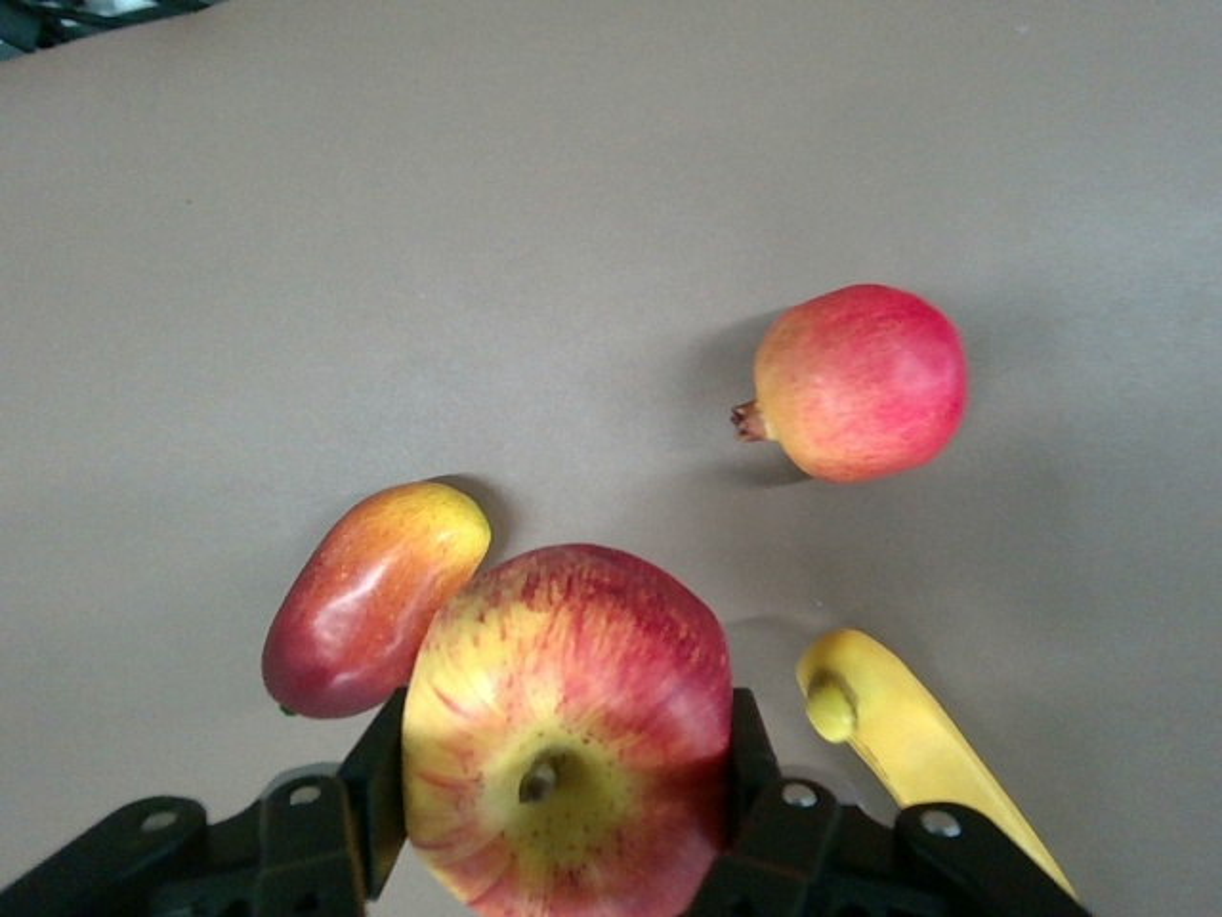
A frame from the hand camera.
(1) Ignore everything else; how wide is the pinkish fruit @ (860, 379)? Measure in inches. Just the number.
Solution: 3.0
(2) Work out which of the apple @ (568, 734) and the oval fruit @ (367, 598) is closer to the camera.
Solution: apple
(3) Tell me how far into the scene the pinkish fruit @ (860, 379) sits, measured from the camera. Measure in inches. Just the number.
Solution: 9.9
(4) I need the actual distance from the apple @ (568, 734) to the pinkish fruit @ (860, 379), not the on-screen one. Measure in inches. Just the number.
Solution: 6.8
